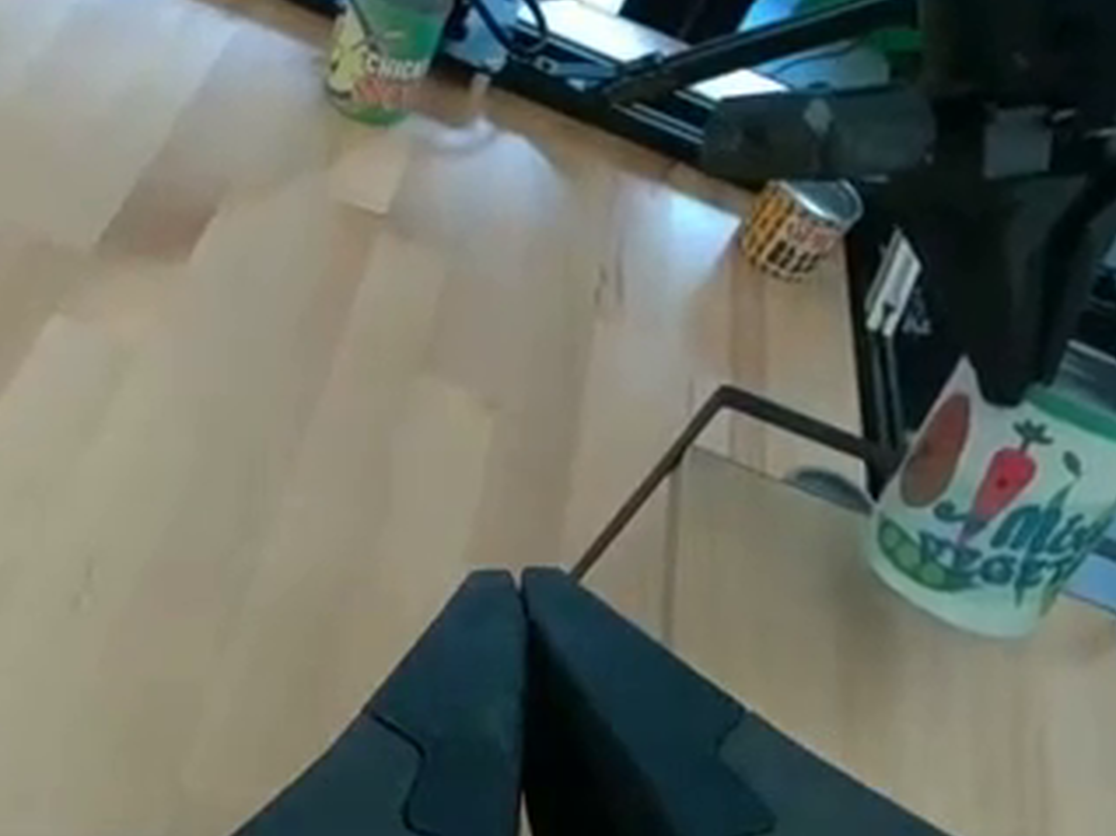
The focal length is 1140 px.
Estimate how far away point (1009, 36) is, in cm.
28.9
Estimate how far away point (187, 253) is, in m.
0.632
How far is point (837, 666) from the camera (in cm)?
39.1
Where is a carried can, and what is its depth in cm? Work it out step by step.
Position in the image: (1023, 473)
Opposite edges: (926, 611), (1097, 355)
Apparent size = √((1097 − 926)² + (611 − 355)²) = 308 px
Real size ≈ 10.2 cm
Depth = focal length × real size / apparent size = 1140 × 10.2 / 308 = 37.8 cm
